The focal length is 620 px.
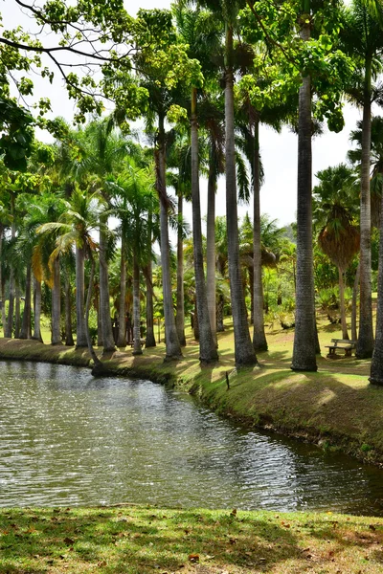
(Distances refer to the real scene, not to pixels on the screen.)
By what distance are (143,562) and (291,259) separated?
5601cm

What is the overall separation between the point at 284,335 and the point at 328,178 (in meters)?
12.8

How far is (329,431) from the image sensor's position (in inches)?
601

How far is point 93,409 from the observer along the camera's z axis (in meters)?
23.0

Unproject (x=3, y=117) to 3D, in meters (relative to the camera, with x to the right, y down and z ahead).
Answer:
(-1.82, -1.64, 5.96)

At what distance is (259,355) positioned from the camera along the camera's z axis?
107 ft

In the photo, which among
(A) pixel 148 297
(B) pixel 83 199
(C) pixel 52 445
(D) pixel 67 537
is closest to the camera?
(D) pixel 67 537

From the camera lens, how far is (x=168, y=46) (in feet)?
38.3

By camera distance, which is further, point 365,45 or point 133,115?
point 365,45

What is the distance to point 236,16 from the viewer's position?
78.2ft

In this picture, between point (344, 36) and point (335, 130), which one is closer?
point (335, 130)

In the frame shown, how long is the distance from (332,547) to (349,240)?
29.9m

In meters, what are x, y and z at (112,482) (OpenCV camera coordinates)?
(-1.62, 4.01, 12.64)

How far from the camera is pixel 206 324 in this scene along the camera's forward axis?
29.7 metres

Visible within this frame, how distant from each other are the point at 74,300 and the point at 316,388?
59.1 metres

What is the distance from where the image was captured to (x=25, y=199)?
51.3 metres

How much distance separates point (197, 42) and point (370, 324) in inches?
573

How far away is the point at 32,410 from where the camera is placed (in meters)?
23.0

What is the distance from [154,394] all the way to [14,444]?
1047 cm

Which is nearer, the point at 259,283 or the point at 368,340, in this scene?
the point at 368,340

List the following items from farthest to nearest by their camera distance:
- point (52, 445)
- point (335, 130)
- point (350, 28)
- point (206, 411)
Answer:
point (350, 28) → point (206, 411) → point (52, 445) → point (335, 130)

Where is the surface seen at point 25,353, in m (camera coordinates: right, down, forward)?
(-13.85, 5.55, 51.44)

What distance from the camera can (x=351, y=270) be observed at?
49.9 m
